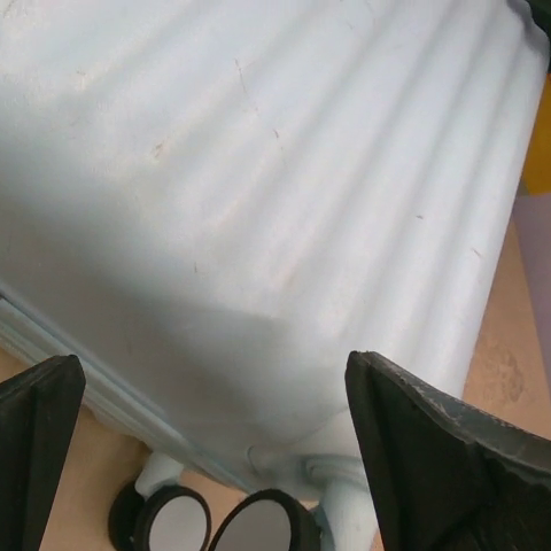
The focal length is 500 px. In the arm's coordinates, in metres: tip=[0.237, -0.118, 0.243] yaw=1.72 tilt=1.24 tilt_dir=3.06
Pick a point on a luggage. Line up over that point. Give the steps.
Luggage: at (188, 186)
Going straight down, the gripper lands at: (138, 383)
Offset right in the image ≈ -0.011 m (measured in the arm's xy plane; from this camera angle, the point appears right of the landing spot)
Offset up in the image ≈ 0.057 m
Image right, in the arm's axes = (cos(yaw), sin(yaw)) = (cos(1.72), sin(1.72)) = (-0.149, 0.989)
Image up, in the arm's axes = (-sin(yaw), cos(yaw)) = (-0.989, -0.149)
Move = offset right × image right + offset up × image up = -0.011 × (-0.149, 0.989) + 0.057 × (-0.989, -0.149) = (-0.055, -0.019) m
Goal = tip + move = (0.237, -0.118) + (-0.055, -0.019) = (0.182, -0.137) m
Distance to move = √((-0.055)² + (-0.019)²) = 0.058 m
Lined up before moving (within 0.02 m)? 0.058 ≥ 0.02, so no
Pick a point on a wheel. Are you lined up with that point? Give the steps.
Wheel: at (161, 522)
Going straight down, the gripper lands at: (138, 383)
Offset right in the image ≈ 0.082 m
Offset up in the image ≈ -0.070 m
Image right, in the arm's axes = (cos(yaw), sin(yaw)) = (cos(1.72), sin(1.72)) = (-0.149, 0.989)
Image up, in the arm's axes = (-sin(yaw), cos(yaw)) = (-0.989, -0.149)
Move = offset right × image right + offset up × image up = 0.082 × (-0.149, 0.989) + (-0.070) × (-0.989, -0.149) = (0.057, 0.092) m
Goal = tip + move = (0.237, -0.118) + (0.057, 0.092) = (0.294, -0.026) m
Distance to move = √(0.057² + 0.092²) = 0.108 m
Lined up (within 0.02 m)? 0.108 ≥ 0.02, so no
